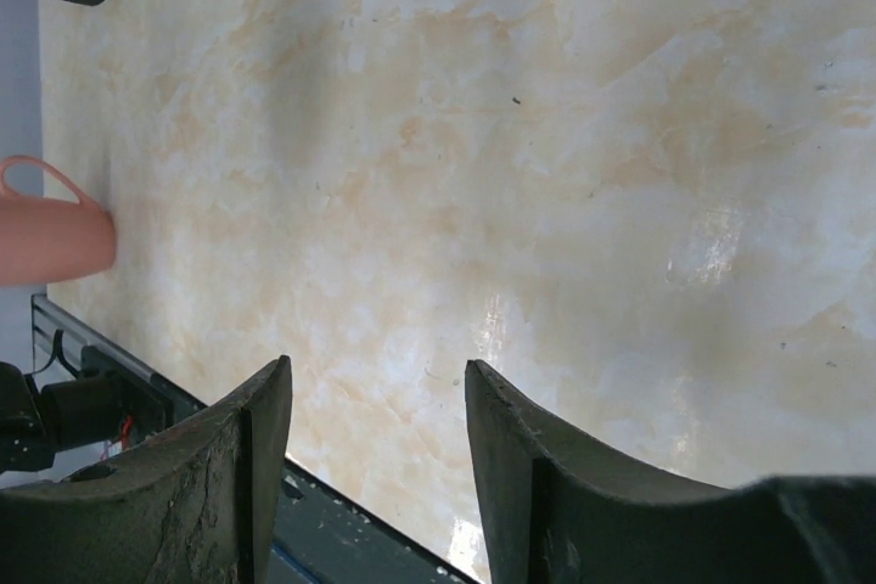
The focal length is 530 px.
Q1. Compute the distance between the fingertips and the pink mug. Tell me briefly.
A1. Around 429 mm to the pink mug.

